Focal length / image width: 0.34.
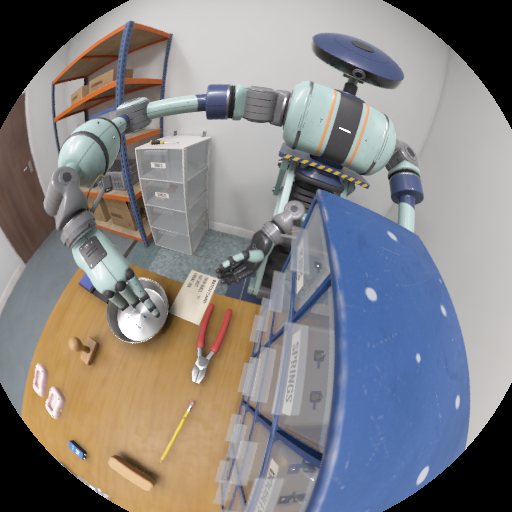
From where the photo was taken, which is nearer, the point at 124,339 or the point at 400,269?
the point at 400,269

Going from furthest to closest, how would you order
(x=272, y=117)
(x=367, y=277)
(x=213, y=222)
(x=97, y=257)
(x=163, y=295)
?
(x=213, y=222) → (x=272, y=117) → (x=163, y=295) → (x=97, y=257) → (x=367, y=277)

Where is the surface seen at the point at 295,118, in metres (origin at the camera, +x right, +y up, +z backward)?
(0.092, 0.319, -0.302)

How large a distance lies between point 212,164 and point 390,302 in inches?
54.45

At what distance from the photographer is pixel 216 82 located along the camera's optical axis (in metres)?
0.697

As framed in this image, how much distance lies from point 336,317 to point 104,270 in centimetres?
25.3

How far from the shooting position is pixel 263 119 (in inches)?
13.75

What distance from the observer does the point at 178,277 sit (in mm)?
1224

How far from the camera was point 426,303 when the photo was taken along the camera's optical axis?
0.254ft

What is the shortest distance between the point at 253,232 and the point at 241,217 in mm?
183

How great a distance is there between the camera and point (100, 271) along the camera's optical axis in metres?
0.159

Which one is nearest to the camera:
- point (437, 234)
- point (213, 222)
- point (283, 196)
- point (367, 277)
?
point (367, 277)

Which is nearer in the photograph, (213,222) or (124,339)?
(124,339)

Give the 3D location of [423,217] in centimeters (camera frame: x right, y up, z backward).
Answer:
(108.1, 24.8, -71.4)

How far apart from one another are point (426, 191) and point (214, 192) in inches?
64.14

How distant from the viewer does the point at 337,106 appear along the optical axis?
0.268 meters

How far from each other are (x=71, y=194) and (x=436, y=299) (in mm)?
412

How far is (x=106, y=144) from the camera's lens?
0.167 meters

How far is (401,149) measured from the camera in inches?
11.55

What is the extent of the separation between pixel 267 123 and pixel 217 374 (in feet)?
4.157

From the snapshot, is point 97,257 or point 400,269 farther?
point 97,257

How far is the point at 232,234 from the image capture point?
164.2 cm

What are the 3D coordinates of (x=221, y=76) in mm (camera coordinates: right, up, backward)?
(-224, 1167, -662)
